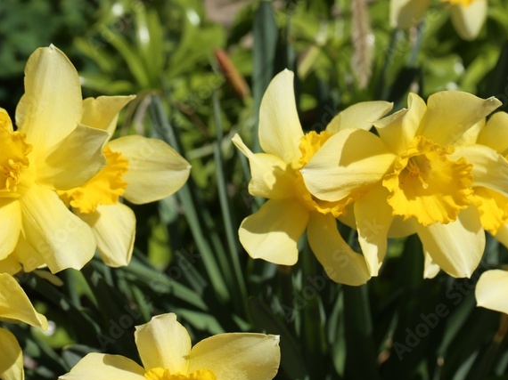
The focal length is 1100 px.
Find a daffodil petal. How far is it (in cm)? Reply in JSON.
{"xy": [49, 99], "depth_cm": 41.2}
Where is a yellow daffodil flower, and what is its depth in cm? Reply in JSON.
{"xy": [4, 169], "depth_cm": 40.9}
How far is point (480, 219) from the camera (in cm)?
41.8
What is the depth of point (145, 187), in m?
0.443
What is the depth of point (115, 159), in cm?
43.3
